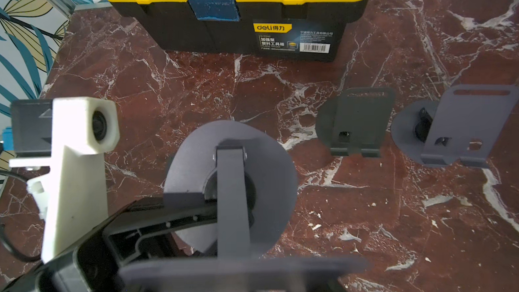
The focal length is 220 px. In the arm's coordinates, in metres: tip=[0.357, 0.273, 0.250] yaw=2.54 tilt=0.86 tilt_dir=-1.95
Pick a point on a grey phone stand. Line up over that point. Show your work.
Grey phone stand: pixel (230, 203)
Where the gripper would land: (252, 256)
Offset right in the image ≈ -0.004 m
Offset up in the image ≈ 0.027 m
Image right, in the arm's axes = (cos(yaw), sin(yaw)) = (cos(2.54), sin(2.54)) = (-0.824, 0.566)
Image up, in the arm's axes = (-sin(yaw), cos(yaw)) = (-0.566, -0.824)
Move = offset right · image right + offset up · image up = -0.004 · (-0.824, 0.566) + 0.027 · (-0.566, -0.824) = (-0.012, -0.025) m
New position = tip + move = (0.357, 0.273) + (-0.012, -0.025) = (0.345, 0.248) m
Length of the move = √((-0.012)² + (-0.025)²) = 0.028 m
Lined up before moving (within 0.02 m)? 0.028 ≥ 0.02, so no
